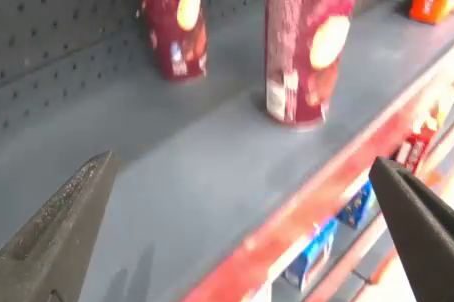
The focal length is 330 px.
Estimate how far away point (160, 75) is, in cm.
43.2
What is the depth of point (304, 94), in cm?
32.4
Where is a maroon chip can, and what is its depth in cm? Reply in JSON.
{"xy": [307, 23], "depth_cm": 28.3}
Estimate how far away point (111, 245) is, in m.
0.259
